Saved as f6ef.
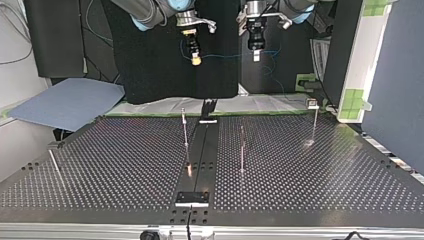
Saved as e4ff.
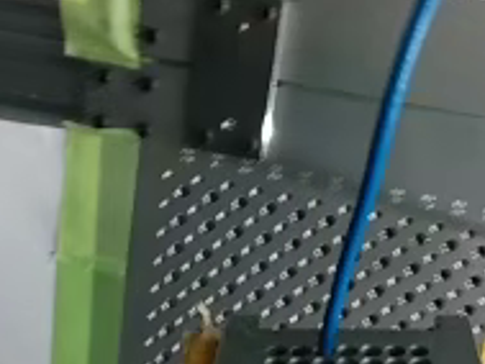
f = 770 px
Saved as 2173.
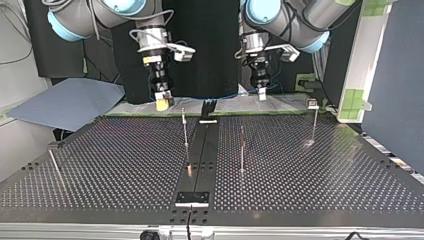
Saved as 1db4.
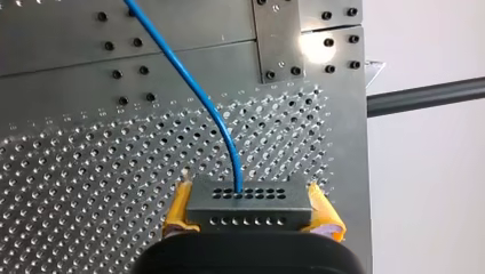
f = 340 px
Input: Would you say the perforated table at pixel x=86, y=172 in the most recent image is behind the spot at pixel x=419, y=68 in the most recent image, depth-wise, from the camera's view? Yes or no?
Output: no
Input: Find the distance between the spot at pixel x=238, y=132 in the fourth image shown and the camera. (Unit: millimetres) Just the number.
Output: 418
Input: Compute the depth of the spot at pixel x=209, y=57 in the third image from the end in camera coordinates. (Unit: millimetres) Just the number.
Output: 493
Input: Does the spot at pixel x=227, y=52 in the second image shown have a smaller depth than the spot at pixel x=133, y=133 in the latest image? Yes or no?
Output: no
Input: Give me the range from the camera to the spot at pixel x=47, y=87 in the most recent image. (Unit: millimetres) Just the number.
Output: 380
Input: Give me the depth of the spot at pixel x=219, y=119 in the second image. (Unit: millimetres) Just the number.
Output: 498
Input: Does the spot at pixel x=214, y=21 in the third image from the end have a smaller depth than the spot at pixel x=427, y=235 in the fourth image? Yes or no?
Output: yes
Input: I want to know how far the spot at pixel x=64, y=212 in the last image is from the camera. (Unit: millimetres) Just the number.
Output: 422
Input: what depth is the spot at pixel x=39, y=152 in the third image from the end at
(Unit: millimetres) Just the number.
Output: 544
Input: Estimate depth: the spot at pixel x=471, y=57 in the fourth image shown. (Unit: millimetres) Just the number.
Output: 526
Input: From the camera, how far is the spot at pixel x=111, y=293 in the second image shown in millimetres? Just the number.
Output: 547
